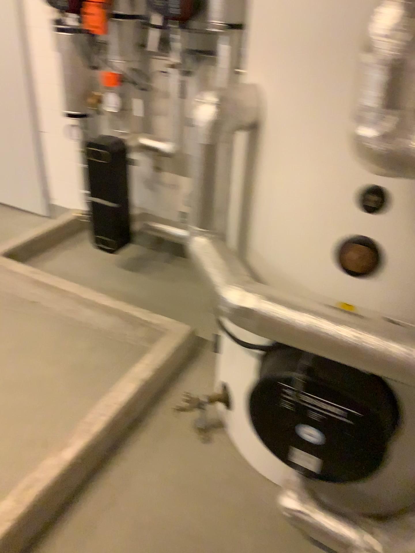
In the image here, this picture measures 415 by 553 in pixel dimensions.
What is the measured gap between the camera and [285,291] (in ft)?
3.60

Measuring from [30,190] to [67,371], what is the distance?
1603mm

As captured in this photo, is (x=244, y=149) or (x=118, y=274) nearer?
(x=244, y=149)

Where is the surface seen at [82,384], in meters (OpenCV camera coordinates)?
(-0.51, 0.47, 1.91)

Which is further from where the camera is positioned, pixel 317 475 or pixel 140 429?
pixel 140 429

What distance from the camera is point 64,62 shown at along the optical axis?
2.70m

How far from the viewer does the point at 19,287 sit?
234 cm

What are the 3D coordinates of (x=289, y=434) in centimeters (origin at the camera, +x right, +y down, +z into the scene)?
(23, 45, 126)

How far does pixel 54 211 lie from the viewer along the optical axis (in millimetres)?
3213

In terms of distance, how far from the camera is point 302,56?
976 millimetres

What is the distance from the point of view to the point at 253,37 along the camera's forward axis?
102cm

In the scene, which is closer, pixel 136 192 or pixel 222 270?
pixel 222 270

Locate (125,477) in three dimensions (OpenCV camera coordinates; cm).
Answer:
(-27, 69, 155)

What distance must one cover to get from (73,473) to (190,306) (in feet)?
3.64

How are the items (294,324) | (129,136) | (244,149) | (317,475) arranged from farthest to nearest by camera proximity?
1. (129,136)
2. (317,475)
3. (244,149)
4. (294,324)

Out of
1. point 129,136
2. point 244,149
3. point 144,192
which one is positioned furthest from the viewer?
point 144,192

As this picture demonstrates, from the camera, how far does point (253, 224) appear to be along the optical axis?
3.91 feet

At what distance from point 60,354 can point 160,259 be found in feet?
3.29

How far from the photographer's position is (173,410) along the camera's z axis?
71.4 inches

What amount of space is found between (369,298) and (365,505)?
654 millimetres

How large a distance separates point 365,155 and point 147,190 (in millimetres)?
1860

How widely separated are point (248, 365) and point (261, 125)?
859mm

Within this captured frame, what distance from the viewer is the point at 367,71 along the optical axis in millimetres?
843
